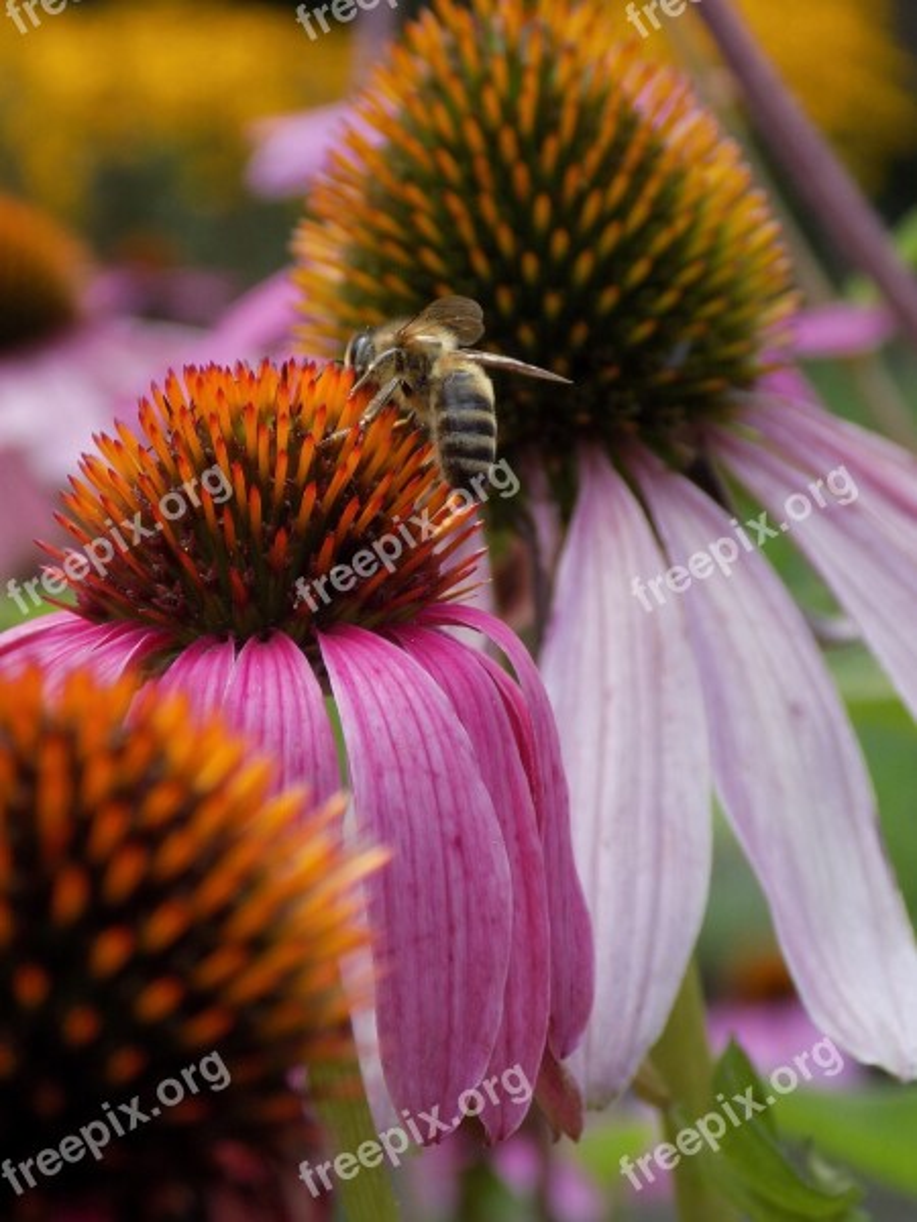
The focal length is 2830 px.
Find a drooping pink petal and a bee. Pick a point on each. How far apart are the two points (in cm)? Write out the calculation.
Drooping pink petal: at (628, 770), depth: about 22.4 cm
Bee: at (439, 381), depth: about 23.6 cm
Offset in the image plane: about 3.5 cm
Depth offset = 23.6 - 22.4 = 1.2 cm
Straight-line distance = sqrt(offset in the image plane^2 + depth offset^2) = sqrt(3.5^2 + 1.2^2) = 3.7 cm
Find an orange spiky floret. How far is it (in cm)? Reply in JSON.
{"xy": [259, 508], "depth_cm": 21.0}
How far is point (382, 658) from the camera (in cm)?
20.1
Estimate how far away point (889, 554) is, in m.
0.25
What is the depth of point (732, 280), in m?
0.27
